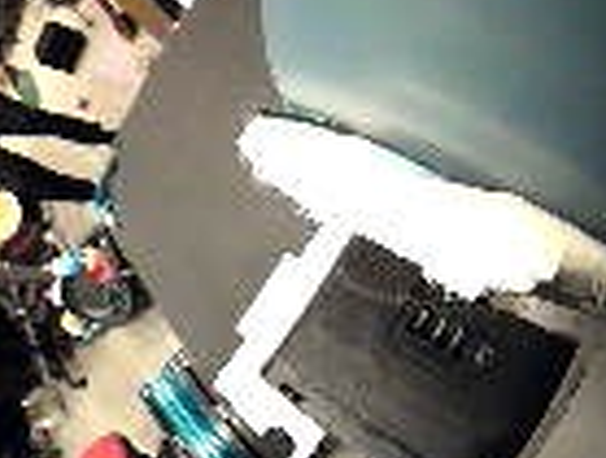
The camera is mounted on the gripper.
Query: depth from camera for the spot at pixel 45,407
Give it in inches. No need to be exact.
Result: 81
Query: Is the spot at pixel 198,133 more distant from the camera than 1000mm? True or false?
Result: false
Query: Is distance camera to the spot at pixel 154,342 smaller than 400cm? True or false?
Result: true
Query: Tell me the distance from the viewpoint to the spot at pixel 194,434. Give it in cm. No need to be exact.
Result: 53
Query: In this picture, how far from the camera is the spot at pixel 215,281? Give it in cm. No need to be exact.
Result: 40
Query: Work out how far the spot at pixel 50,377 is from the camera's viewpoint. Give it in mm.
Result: 2128
